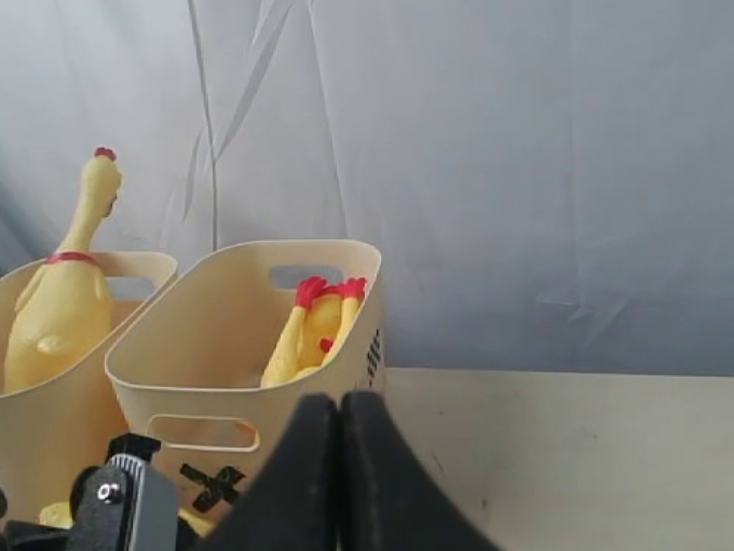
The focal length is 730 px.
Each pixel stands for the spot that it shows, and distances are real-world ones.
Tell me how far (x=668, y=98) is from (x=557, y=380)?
0.274 meters

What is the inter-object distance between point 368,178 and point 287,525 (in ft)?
2.309

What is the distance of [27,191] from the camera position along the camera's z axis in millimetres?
892

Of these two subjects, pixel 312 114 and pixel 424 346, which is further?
pixel 424 346

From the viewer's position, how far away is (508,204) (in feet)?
2.460

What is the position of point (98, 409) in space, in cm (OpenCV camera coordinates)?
(-19.9, 9.9, 53.7)

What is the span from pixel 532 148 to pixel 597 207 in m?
0.089

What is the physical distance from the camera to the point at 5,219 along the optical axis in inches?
36.84

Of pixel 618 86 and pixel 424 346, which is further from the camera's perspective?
pixel 424 346

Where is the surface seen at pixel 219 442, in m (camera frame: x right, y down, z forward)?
(-0.104, 0.117, 0.513)

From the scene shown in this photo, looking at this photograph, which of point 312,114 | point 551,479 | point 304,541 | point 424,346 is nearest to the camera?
point 304,541

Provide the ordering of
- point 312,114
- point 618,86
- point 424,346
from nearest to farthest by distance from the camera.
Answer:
1. point 618,86
2. point 312,114
3. point 424,346

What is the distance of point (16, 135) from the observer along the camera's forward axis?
0.853 m

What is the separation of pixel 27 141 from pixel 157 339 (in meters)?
0.418

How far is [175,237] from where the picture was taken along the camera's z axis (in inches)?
34.14

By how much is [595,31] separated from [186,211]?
1.570 ft

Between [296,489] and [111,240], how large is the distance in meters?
0.867

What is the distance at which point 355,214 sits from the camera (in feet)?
2.611

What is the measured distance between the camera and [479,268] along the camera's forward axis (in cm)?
79.3

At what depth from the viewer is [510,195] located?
74.5 cm

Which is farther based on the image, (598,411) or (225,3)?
(225,3)

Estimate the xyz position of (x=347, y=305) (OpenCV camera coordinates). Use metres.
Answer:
(-0.016, 0.025, 0.618)

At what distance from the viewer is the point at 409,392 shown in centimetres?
68.6
